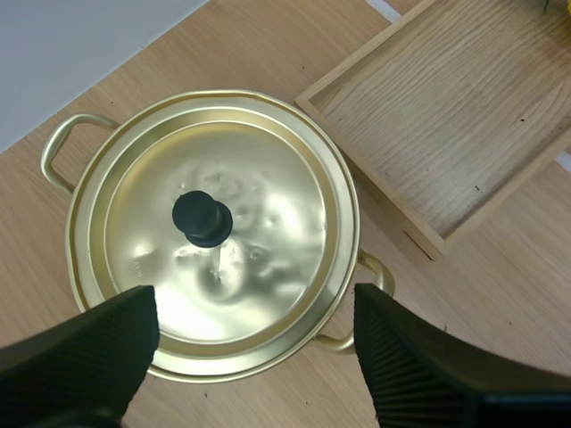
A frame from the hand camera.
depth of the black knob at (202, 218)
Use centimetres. 17.4
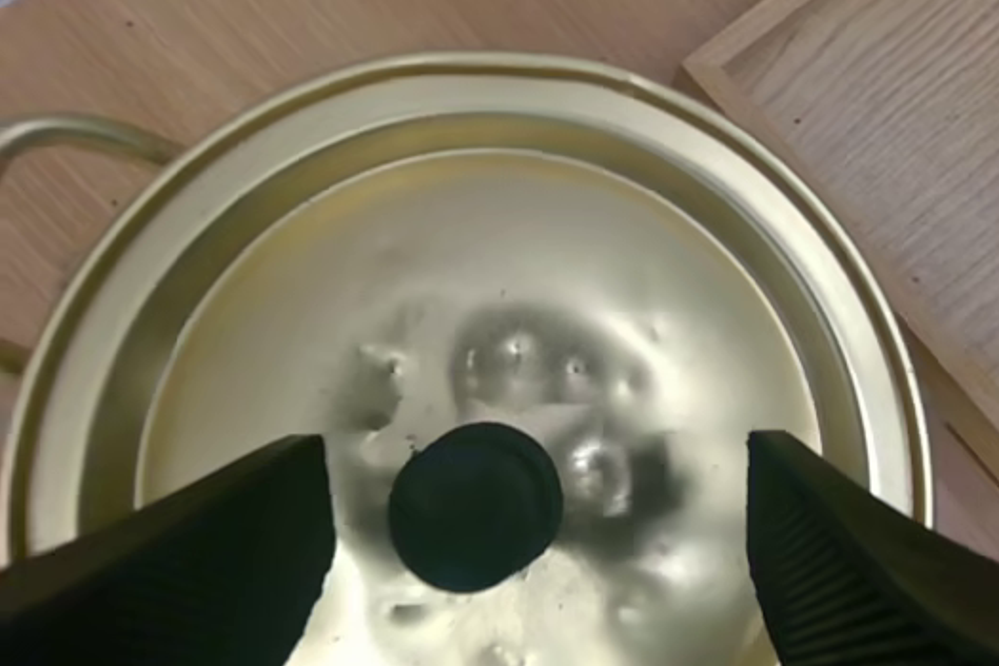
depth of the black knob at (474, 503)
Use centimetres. 11.3
